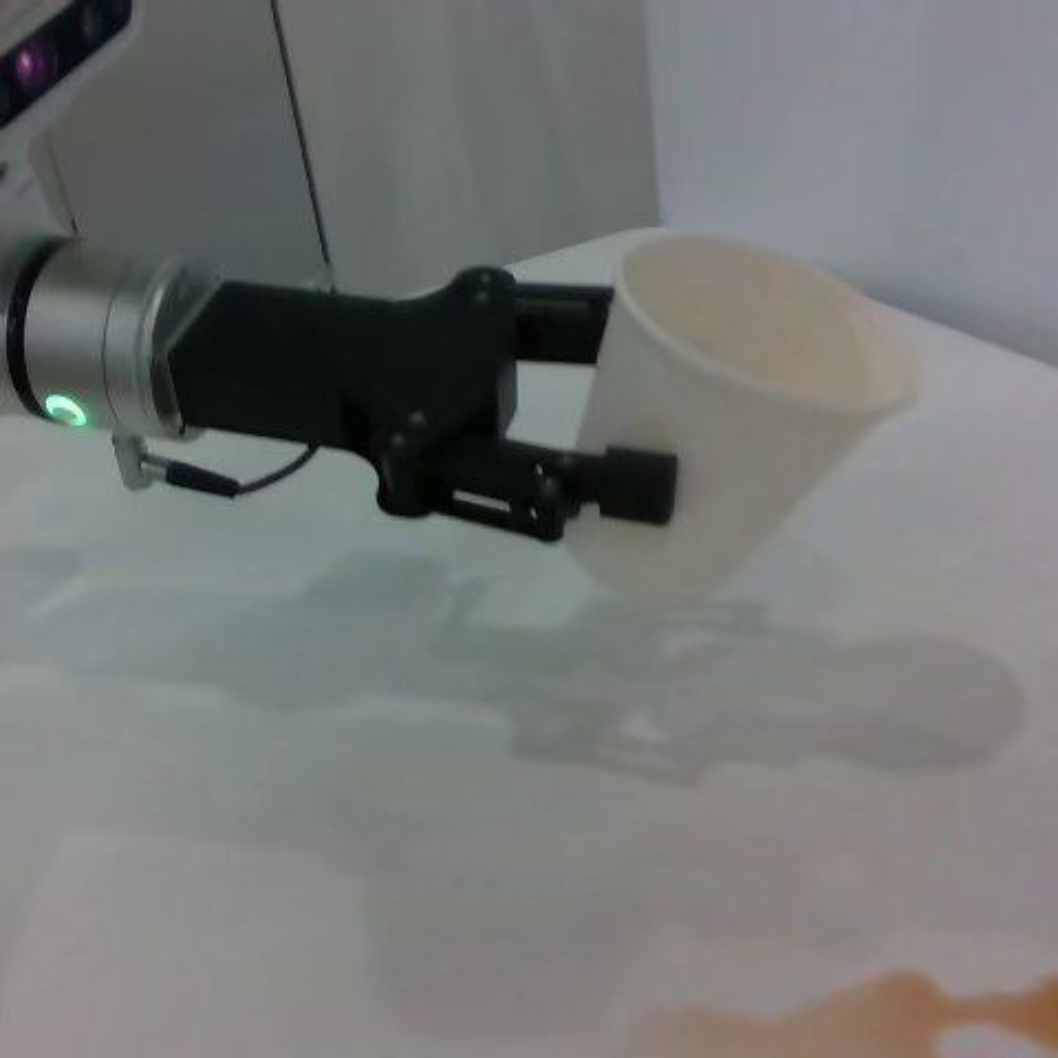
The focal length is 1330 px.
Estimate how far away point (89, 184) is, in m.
2.126
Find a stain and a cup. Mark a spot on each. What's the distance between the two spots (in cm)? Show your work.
Stain: at (898, 1015), depth ≈ 32.1 cm
Cup: at (717, 397), depth ≈ 31.8 cm
Gap across the image ≈ 15.3 cm
Depth gap = 32.1 - 31.8 = 0.3 cm
Distance = sqrt(gap across the image^2 + depth gap^2) = sqrt(15.3^2 + 0.3^2) = 15.3 cm
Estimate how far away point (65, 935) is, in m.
0.388
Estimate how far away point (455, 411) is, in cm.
34.6
